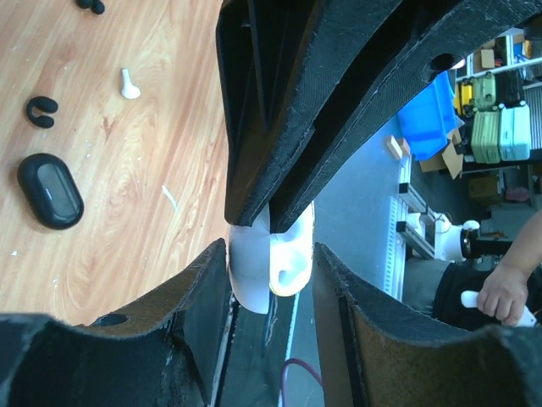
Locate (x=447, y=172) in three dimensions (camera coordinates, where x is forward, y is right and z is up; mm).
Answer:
(4095, 1983, 348)

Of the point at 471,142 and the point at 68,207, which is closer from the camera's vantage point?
the point at 68,207

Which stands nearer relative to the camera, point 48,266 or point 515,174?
point 48,266

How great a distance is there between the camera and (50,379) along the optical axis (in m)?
0.032

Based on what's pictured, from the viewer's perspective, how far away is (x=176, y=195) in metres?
0.427

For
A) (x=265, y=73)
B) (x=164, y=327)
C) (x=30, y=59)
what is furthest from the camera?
(x=30, y=59)

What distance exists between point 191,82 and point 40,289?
0.936ft

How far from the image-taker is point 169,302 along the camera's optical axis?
86 millimetres

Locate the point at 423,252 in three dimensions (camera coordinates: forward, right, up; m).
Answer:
(1.051, 0.438, -0.140)

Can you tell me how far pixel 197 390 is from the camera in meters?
0.083

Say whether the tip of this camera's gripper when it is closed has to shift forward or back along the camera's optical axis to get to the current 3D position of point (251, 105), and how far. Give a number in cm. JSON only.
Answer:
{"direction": "back", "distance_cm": 1.8}

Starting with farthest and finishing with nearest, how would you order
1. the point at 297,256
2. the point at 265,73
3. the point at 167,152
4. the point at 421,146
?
the point at 421,146
the point at 167,152
the point at 297,256
the point at 265,73

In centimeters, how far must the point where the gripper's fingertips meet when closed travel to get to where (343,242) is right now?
59.3

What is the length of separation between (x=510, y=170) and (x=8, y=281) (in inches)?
222.36

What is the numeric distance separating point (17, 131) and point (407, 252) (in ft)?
3.162

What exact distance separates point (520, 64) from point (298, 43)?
15.539 ft

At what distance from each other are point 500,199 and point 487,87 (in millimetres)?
1615

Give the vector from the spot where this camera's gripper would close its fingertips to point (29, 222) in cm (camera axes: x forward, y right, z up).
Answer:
(15.9, -20.4, 0.3)

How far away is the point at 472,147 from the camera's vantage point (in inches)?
153.38

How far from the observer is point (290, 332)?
568 mm

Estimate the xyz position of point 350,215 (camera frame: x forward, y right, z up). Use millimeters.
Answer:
(752, 162, -25)

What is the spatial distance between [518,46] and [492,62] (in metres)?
0.343

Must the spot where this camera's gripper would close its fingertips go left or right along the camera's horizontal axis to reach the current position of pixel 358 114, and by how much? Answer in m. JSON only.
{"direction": "right", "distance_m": 0.027}

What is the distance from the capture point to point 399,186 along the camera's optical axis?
0.986 metres

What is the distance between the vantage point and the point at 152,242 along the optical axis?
15.65 inches

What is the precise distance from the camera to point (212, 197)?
0.470 metres

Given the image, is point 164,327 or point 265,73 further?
point 265,73
